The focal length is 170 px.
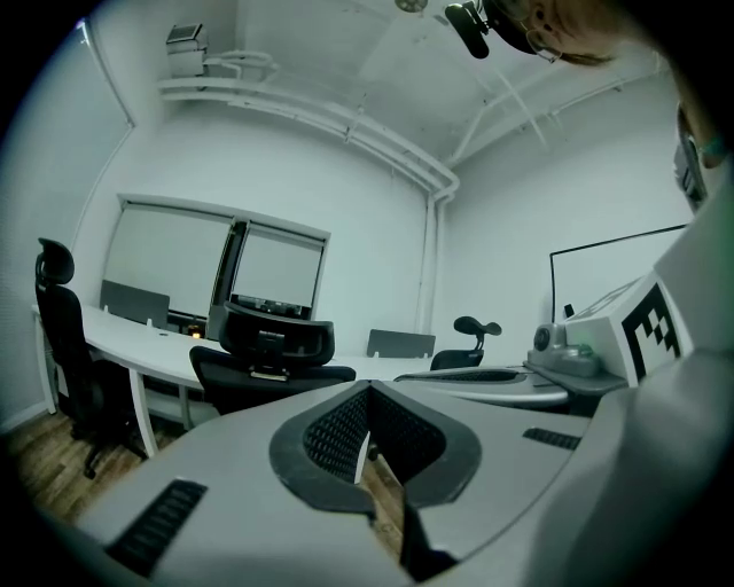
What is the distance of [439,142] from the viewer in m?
1.759

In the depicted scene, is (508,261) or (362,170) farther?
(362,170)

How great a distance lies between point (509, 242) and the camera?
4.408 feet

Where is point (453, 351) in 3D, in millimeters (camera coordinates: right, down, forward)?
(485, 311, 886)

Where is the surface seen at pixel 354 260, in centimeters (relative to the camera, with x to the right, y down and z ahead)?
(-10.3, -31.1, 152.1)

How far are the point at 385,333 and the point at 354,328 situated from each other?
0.270m

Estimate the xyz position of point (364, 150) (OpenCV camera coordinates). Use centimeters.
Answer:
(-2.7, -165.2, 163.9)

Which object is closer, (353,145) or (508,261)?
(508,261)

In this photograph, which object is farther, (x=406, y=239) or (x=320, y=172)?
(x=406, y=239)

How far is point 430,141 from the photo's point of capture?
5.825ft

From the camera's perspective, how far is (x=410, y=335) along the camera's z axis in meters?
1.549

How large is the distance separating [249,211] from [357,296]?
3.745 feet

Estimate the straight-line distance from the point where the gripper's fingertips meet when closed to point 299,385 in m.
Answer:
0.426

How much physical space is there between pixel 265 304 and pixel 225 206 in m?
0.871

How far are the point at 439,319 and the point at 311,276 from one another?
1435mm

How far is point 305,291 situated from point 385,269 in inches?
30.62

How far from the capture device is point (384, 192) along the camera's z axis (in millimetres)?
1717

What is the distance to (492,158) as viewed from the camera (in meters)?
1.516

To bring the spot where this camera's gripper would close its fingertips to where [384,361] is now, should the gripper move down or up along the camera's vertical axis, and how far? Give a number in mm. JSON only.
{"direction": "down", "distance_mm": 492}

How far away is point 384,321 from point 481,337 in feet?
2.899

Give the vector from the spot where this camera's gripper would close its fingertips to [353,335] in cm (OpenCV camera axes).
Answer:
(-11.8, 29.0, 136.7)

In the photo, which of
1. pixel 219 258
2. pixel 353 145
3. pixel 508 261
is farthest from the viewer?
pixel 353 145

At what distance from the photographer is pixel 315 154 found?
139.4cm

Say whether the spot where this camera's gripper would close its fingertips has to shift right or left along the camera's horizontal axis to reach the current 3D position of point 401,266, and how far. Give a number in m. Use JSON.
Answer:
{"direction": "right", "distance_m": 0.356}

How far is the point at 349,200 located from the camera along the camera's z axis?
5.006 feet

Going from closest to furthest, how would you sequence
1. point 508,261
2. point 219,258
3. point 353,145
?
point 219,258
point 508,261
point 353,145

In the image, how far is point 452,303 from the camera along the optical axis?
177.3cm
